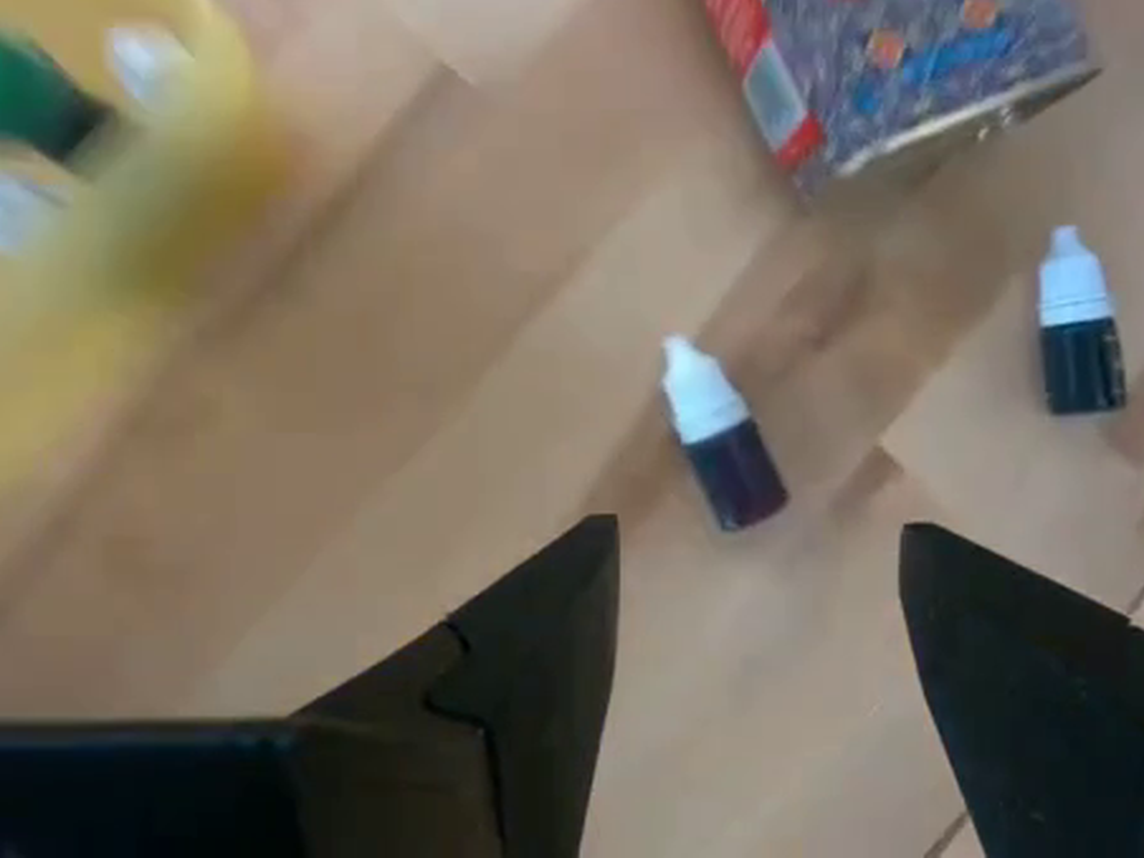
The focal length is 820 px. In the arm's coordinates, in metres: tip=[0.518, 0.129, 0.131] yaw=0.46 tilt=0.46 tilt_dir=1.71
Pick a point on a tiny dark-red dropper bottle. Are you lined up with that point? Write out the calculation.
Tiny dark-red dropper bottle: pixel (712, 418)
Going straight down, the gripper lands at: (668, 520)
Offset right in the image ≈ 0.008 m
Offset up in the image ≈ 0.024 m
Image right, in the arm's axes = (cos(yaw), sin(yaw)) = (cos(0.46), sin(0.46)) = (0.896, 0.444)
Image up, in the arm's axes = (-sin(yaw), cos(yaw)) = (-0.444, 0.896)
Move = offset right × image right + offset up × image up = 0.008 × (0.896, 0.444) + 0.024 × (-0.444, 0.896) = (-0.003, 0.025) m
New position = tip + move = (0.518, 0.129) + (-0.003, 0.025) = (0.515, 0.154) m
Length of the move = √((-0.003)² + 0.025²) = 0.025 m
Lined up (within 0.02 m)? 0.025 ≥ 0.02, so no
